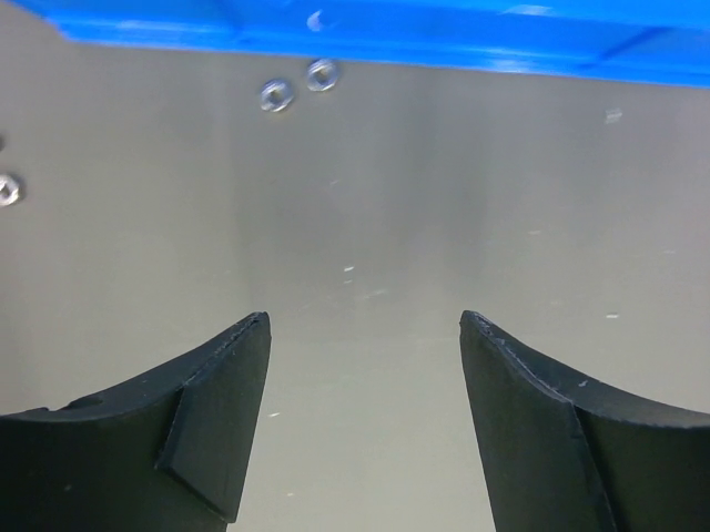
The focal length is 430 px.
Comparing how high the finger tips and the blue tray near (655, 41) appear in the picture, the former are lower.
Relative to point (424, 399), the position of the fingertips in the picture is higher.
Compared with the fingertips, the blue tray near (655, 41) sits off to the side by 10.7cm to the right.
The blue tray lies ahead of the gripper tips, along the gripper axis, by 8.5cm.
